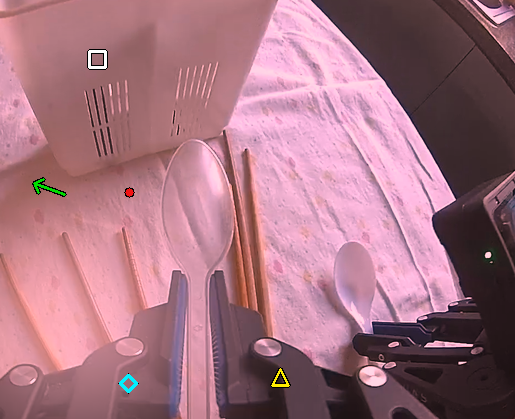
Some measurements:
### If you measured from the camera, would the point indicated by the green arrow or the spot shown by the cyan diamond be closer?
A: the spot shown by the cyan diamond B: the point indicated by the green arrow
A

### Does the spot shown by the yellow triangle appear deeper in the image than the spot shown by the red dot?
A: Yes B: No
B

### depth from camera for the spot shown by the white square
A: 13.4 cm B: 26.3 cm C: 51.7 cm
A

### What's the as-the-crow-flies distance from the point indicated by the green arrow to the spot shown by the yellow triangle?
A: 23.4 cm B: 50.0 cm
A

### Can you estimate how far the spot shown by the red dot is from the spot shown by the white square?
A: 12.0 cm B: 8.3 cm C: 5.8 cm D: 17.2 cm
A

